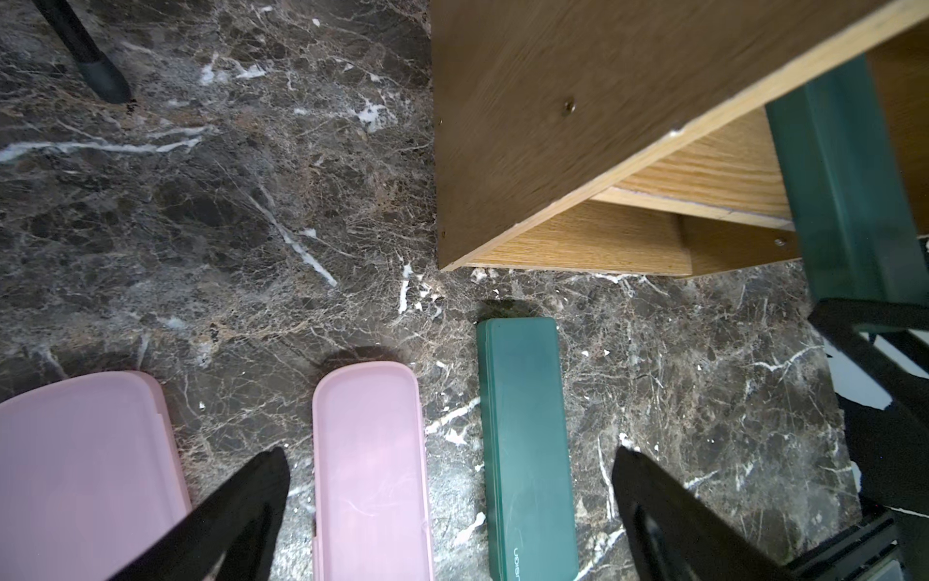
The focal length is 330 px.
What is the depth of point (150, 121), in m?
0.221
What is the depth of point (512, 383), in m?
0.264
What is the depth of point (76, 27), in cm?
18.0
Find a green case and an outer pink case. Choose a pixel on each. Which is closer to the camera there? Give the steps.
Green case: at (527, 465), depth ≈ 25.7 cm
Outer pink case: at (372, 541), depth ≈ 21.5 cm
Compare the depths: 21.5 < 25.7
Closer: outer pink case
